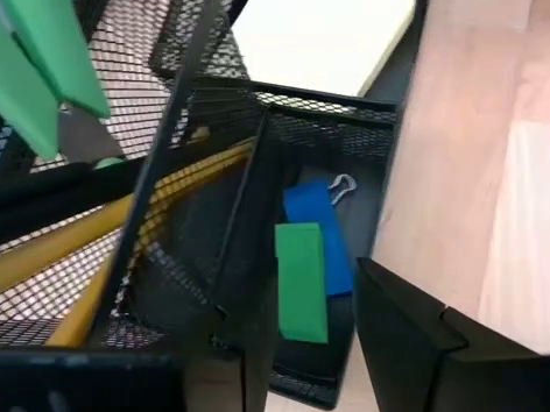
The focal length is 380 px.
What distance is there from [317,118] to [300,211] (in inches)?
1.64

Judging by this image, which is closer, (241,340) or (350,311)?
(241,340)

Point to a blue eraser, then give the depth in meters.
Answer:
(337, 261), 0.165 meters

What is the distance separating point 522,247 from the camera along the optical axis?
158 mm

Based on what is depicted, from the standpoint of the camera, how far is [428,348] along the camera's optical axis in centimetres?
6.2

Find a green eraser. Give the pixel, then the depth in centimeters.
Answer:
[302, 283], 16.1 centimeters

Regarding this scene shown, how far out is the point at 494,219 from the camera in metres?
0.163

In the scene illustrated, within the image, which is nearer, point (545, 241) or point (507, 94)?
point (545, 241)

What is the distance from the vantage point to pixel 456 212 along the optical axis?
6.60 inches

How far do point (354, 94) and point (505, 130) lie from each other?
0.072m

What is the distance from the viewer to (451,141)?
177 millimetres

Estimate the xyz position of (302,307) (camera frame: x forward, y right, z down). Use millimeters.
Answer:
(158, 12, 43)

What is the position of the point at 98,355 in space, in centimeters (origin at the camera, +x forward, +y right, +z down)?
(3.6, -1.7, 1.4)

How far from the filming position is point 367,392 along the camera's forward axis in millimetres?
155

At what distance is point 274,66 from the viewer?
186 mm

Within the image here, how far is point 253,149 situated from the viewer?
15.7 centimetres

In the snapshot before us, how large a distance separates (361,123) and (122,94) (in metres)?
0.147

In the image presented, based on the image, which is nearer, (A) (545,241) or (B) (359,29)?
(A) (545,241)

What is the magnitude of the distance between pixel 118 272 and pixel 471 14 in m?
0.208
